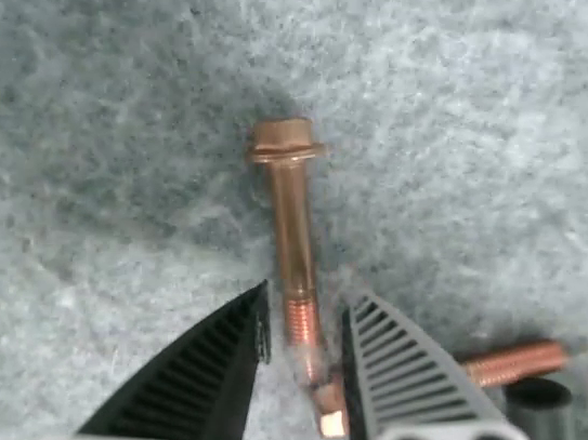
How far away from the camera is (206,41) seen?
5.05 inches

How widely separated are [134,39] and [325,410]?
0.114m

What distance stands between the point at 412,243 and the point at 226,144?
0.194ft

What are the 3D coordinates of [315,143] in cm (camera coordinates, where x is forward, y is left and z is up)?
(13.3, -0.6, 2.1)

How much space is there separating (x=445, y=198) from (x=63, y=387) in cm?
12.1

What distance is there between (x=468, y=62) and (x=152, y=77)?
0.085 m

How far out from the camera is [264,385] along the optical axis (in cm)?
14.3

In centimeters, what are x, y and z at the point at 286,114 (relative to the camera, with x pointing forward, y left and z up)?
(13.2, 0.2, 2.9)

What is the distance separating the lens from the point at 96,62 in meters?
0.127

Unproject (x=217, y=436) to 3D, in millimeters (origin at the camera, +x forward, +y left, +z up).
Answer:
(86, 13, -38)

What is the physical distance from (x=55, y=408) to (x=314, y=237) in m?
0.089

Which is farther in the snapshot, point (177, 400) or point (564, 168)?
point (564, 168)

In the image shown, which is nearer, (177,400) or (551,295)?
(177,400)

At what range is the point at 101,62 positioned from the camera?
127 mm

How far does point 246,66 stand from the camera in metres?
0.130

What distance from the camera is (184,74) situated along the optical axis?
12.9 cm

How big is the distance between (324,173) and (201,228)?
0.037 meters

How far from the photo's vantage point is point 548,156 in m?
0.138

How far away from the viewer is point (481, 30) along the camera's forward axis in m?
0.133

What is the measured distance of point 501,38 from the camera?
13.3cm
